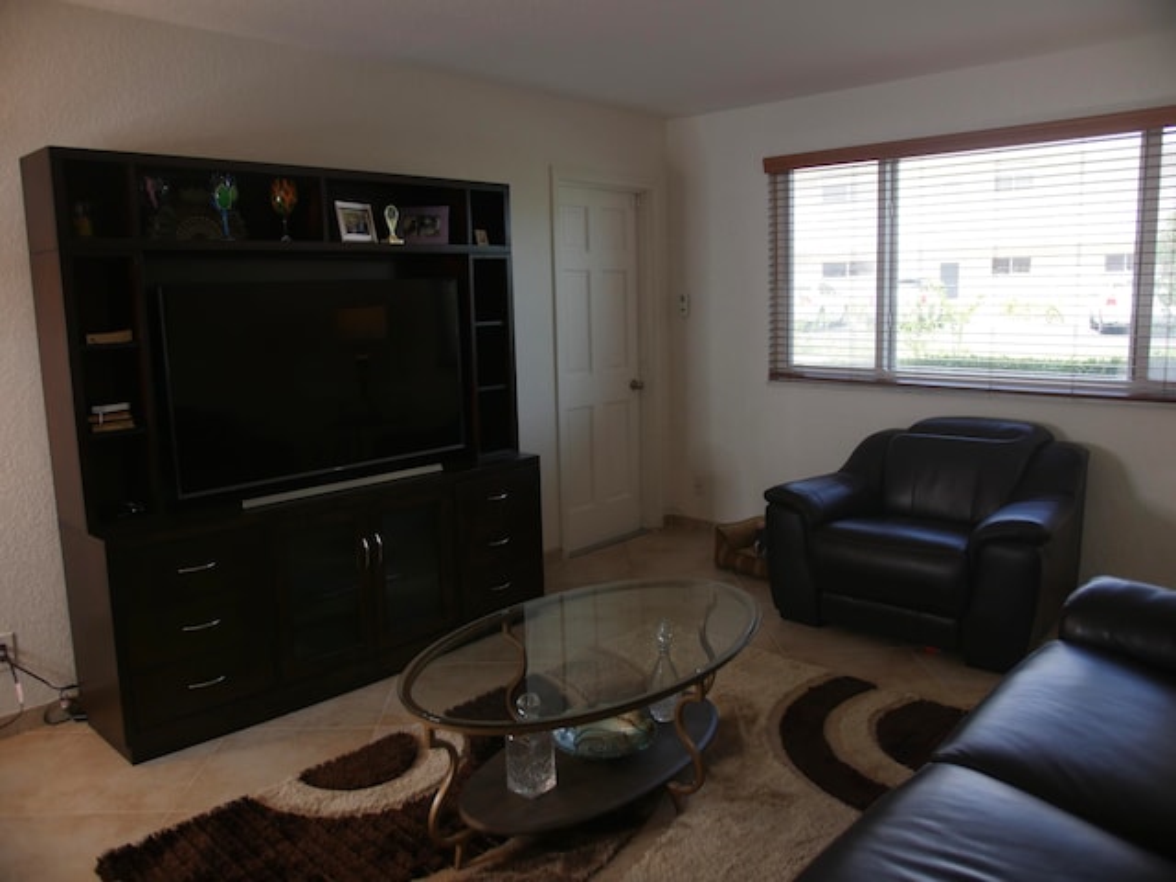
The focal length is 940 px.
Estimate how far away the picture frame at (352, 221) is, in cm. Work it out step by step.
Edges: (355, 202), (355, 243)
Actual span ~ 15.7 cm
Span in pixels = 243 - 202 = 41 px
Distance = focal length * actual span / span in pixels = 940 * 15.7 / 41 = 360.0 cm
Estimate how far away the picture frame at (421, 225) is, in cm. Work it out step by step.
Edges: (399, 225), (449, 225)
Actual span ~ 20.6 cm
Span in pixels = 449 - 399 = 50 px
Distance = focal length * actual span / span in pixels = 940 * 20.6 / 50 = 387.3 cm
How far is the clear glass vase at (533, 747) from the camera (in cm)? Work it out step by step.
Edges: (527, 691), (532, 799)
Actual span ~ 27.8 cm
Span in pixels = sqrt((532 - 527)**2 + (799 - 691)**2) = 108 px
Distance = focal length * actual span / span in pixels = 940 * 27.8 / 108 = 242.0 cm
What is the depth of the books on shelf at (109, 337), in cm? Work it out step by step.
Edges: (85, 340), (133, 335)
Actual span ~ 15.4 cm
Span in pixels = sqrt((133 - 85)**2 + (340 - 335)**2) = 48 px
Distance = focal length * actual span / span in pixels = 940 * 15.4 / 48 = 301.6 cm
